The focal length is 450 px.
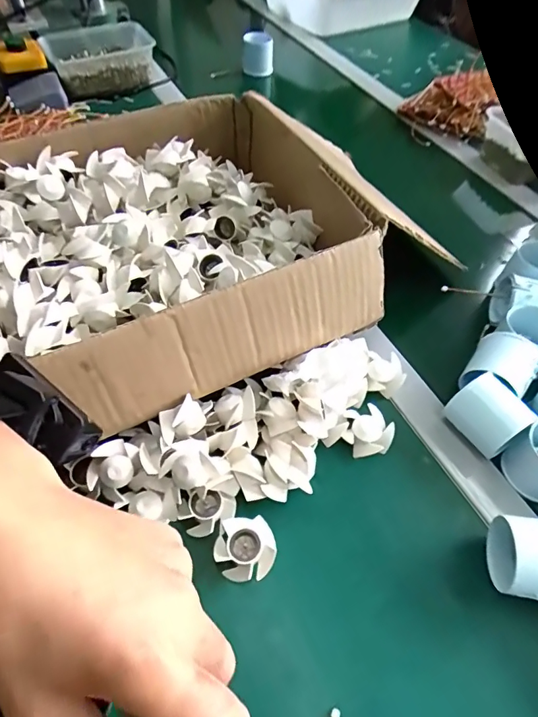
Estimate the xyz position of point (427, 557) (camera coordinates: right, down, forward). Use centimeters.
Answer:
(11.9, 15.0, 33.6)

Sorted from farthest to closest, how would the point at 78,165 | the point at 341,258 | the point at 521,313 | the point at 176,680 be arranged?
the point at 78,165 > the point at 521,313 > the point at 341,258 > the point at 176,680

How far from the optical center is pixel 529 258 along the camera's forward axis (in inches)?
18.79

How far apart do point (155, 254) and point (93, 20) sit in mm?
732

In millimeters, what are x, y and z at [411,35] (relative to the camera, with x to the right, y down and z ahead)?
(366, -833, 1149)

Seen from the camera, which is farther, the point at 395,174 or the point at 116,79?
the point at 395,174

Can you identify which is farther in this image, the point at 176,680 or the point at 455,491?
the point at 455,491

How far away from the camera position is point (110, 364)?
30.3cm

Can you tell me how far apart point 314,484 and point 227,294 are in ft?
0.551

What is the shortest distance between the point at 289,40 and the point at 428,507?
1.086 m

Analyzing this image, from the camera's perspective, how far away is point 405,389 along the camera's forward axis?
1.348ft

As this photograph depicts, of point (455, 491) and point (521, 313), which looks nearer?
point (455, 491)

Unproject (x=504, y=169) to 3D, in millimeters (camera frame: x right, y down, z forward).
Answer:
(353, -284, 671)

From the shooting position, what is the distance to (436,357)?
51.5 centimetres

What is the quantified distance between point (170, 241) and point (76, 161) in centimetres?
16.2

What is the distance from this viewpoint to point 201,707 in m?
0.166

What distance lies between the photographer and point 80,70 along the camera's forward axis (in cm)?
74.0

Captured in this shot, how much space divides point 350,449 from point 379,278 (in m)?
0.147

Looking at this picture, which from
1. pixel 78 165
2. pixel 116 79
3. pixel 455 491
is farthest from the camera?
pixel 116 79

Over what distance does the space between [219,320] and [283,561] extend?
0.180m

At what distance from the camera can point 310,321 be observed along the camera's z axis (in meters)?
0.364

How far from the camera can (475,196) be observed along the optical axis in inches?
28.14

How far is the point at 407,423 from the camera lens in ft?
1.349
